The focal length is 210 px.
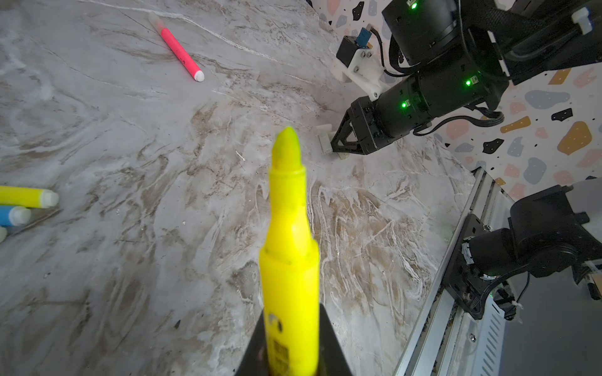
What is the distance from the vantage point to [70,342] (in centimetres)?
15.7

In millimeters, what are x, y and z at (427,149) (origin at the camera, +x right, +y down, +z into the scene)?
(307, -105, 501)

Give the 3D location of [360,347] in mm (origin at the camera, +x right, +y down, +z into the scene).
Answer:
(70, 157, 238)

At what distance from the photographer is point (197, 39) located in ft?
1.20

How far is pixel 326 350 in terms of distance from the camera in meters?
0.06

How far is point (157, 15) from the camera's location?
0.35 metres

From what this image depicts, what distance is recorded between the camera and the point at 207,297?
20.4cm

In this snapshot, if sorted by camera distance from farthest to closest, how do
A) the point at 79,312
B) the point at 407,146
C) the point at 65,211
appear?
the point at 407,146
the point at 65,211
the point at 79,312

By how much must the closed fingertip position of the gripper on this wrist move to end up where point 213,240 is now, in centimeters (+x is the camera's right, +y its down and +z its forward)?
(-9.0, -0.7, 13.4)

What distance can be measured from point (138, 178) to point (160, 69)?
0.17 meters

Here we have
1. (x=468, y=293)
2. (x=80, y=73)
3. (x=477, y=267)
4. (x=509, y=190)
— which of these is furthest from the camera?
(x=509, y=190)

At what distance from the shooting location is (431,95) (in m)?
0.22

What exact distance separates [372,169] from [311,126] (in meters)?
0.13

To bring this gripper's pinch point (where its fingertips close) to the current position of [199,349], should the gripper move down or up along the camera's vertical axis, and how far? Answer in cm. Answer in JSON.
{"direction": "down", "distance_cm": 7.3}

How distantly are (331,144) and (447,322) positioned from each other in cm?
30.0

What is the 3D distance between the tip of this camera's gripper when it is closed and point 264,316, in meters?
0.04

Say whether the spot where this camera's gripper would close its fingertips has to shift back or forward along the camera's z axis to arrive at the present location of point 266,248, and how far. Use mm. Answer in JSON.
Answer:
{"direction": "back", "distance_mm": 40}

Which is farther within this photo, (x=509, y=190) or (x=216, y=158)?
(x=509, y=190)

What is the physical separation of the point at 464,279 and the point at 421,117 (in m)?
0.26

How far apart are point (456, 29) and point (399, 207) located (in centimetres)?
24.2

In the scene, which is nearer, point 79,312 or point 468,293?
point 79,312

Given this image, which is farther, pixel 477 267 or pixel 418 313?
pixel 477 267

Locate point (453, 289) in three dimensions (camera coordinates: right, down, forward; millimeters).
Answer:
(235, 130, 319)

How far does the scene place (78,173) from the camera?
20.8cm

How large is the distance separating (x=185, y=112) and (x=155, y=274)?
7.77 inches

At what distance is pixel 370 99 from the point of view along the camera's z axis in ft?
0.91

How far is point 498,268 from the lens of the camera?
12.94 inches
